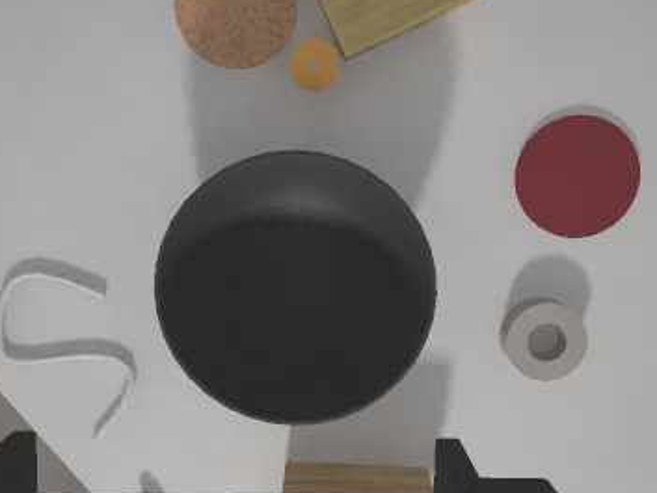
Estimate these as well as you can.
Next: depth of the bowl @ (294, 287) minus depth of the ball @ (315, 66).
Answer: 2.7 inches.
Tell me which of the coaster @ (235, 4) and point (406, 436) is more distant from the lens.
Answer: Point (406, 436).
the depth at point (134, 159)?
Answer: 18.8 inches.
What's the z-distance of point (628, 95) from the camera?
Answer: 18.6 inches.
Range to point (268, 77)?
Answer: 18.3 inches.
